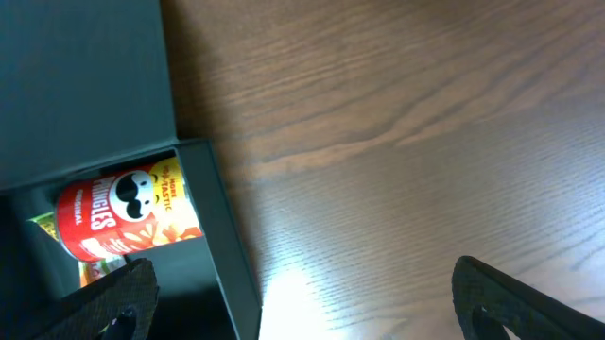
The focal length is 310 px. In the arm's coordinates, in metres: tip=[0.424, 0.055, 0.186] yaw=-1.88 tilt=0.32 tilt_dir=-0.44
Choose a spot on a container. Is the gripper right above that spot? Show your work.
Container: pixel (227, 255)
Spot straight below the gripper: (291, 182)
Gap right in the image ≈ -0.053 m
Gap up in the image ≈ -0.052 m
Image right, in the arm's axes = (cos(yaw), sin(yaw)) = (cos(-1.88), sin(-1.88)) = (-0.304, -0.953)
Image up, in the arm's axes = (-sin(yaw), cos(yaw)) = (0.953, -0.304)
Move = gap right × image right + gap up × image up = -0.053 × (-0.304, -0.953) + (-0.052) × (0.953, -0.304) = (-0.033, 0.066) m
Target = tip + move = (0.424, 0.055) + (-0.033, 0.066) = (0.391, 0.121) m
Length of the move = √((-0.033)² + 0.066²) = 0.074 m
Lined up (within 0.02 m)? 0.074 ≥ 0.02, so no
